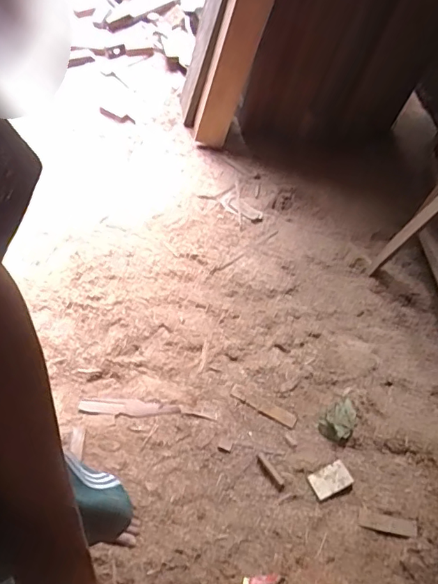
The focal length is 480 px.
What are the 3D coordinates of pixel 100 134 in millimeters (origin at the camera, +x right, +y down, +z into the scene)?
(-418, -553, 1693)

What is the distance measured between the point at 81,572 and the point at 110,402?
3.062 ft

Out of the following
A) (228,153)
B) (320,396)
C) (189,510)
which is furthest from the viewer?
(228,153)

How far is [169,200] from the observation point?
158.0 centimetres

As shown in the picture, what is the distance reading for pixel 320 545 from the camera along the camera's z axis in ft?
3.453

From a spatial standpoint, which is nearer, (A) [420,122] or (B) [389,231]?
(B) [389,231]

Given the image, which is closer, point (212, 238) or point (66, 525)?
point (66, 525)

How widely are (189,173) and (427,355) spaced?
0.925m

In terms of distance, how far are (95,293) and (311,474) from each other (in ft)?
2.544

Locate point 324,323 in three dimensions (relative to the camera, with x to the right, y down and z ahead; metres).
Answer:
(0.300, 0.090, 1.370)

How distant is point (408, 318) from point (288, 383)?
0.388 metres

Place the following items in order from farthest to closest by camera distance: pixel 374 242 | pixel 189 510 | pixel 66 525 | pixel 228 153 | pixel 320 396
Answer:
pixel 228 153 → pixel 374 242 → pixel 320 396 → pixel 189 510 → pixel 66 525

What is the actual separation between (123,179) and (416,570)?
1.371 meters

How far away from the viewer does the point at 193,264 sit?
145.8cm

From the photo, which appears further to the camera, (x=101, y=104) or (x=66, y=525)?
(x=101, y=104)

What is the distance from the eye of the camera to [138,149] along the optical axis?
1.647m

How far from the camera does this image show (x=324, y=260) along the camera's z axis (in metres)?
1.446

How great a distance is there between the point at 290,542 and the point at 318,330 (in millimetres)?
557

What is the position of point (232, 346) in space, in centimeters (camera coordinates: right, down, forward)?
(3.9, 15.5, 134.2)

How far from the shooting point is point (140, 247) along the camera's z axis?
1486 mm

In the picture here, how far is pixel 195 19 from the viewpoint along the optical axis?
1.731m

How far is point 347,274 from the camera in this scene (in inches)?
55.85

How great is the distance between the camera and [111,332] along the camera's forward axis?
4.425 feet
